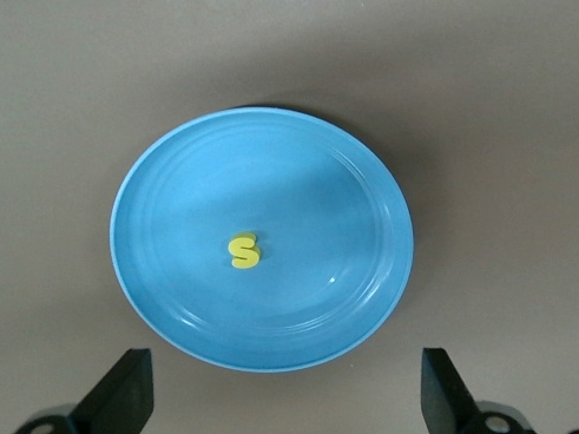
Input: the blue plate broader than 0.4 m
A: Yes
B: No
Output: B
Input: For this image, determine the depth of the blue plate.
A: 1.847 m
B: 1.005 m
C: 0.297 m
D: 0.547 m
Output: C
